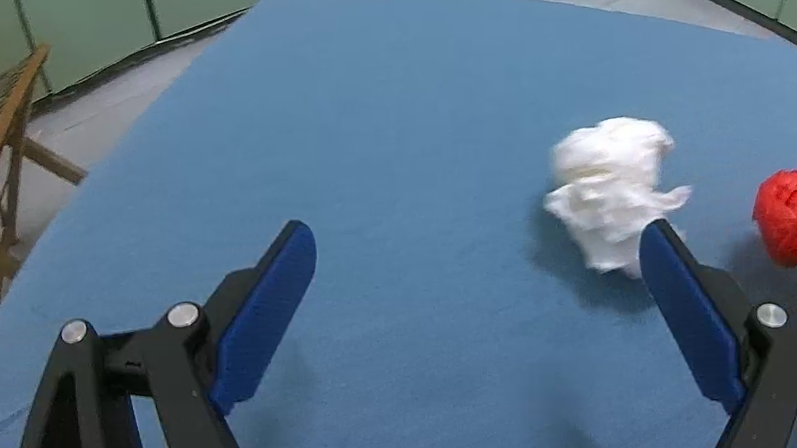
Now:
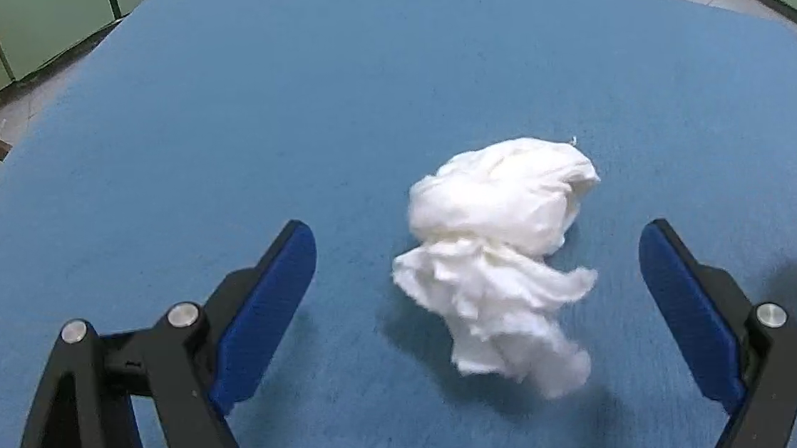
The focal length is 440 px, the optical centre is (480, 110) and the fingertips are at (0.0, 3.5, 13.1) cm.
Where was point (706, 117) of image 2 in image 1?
[715, 130]
